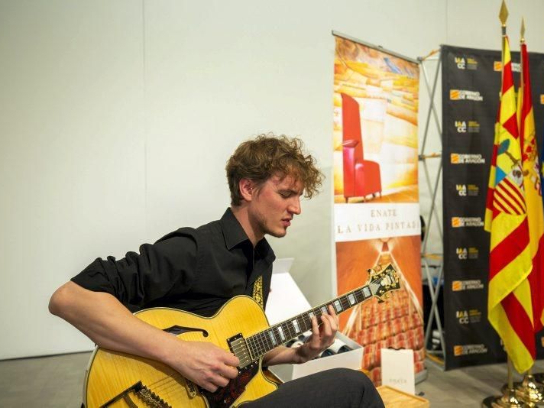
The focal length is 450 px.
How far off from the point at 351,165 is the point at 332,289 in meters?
1.23

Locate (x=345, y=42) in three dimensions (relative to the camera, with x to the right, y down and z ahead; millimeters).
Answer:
(447, -979, 2711)

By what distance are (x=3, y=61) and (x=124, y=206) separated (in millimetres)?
1308

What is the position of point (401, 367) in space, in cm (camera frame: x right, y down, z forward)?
(79, 100, 272)

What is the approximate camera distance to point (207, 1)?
3.49m

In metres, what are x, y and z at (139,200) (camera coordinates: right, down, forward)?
(-0.99, -0.03, 3.40)

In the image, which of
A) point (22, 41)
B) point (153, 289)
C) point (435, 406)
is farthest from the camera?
point (22, 41)

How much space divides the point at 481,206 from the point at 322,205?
3.98 feet

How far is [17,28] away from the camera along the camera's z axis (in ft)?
10.6

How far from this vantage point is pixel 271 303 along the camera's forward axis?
270 centimetres

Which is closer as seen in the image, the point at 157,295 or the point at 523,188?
the point at 157,295

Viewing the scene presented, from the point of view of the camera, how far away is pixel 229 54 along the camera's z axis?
3.54 m

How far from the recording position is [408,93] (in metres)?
3.08

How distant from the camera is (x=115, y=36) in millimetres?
3365

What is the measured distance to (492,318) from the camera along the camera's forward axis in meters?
2.80

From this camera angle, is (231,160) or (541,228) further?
(541,228)

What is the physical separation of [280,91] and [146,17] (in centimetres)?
115

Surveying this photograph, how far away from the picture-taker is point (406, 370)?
271 centimetres

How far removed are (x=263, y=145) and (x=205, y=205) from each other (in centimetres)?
184

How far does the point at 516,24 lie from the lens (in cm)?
444

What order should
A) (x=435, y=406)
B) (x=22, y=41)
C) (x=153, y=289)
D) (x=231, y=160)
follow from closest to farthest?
(x=153, y=289), (x=231, y=160), (x=435, y=406), (x=22, y=41)

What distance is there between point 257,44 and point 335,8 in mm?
811

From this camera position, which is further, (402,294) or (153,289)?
(402,294)
